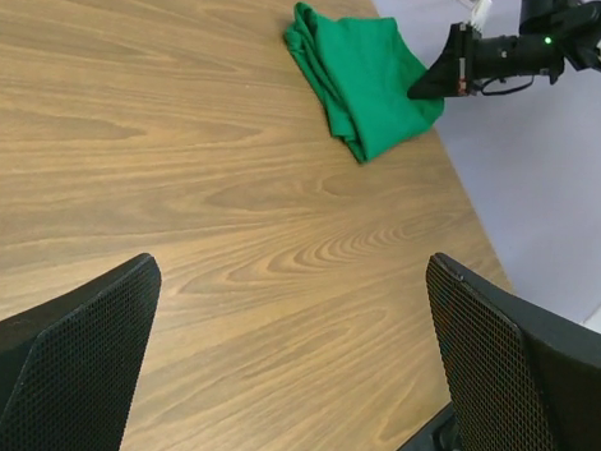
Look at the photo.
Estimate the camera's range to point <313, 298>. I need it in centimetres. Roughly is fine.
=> 45
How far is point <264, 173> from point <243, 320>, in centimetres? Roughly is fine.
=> 15
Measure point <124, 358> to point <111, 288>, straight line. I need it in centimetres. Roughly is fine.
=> 2
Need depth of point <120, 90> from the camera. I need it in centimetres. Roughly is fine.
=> 40
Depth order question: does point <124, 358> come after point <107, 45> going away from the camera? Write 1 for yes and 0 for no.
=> 0
